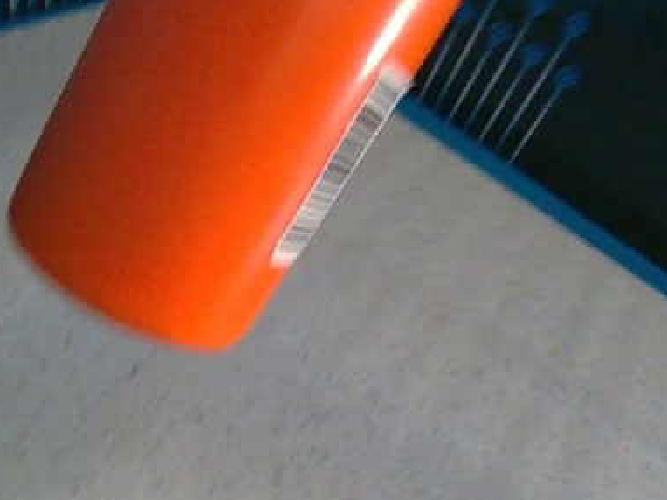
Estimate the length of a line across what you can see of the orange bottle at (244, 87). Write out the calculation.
True size ~ 4.9 cm
Edge pixels: (108, 3), (356, 156)
Size in pixels = sqrt((356 - 108)**2 + (156 - 3)**2) = 291 px
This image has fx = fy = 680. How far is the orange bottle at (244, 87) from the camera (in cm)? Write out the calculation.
Distance from the camera = focal length * true size / size in pixels = 680 * 4.9 / 291 = 11.5 cm
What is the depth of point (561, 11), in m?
0.57
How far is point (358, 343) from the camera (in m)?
0.44
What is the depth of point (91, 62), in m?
0.12
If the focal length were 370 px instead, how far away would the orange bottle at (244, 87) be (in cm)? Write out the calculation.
Distance from the camera = focal length * true size / size in pixels = 370 * 4.9 / 291 = 6.2 cm
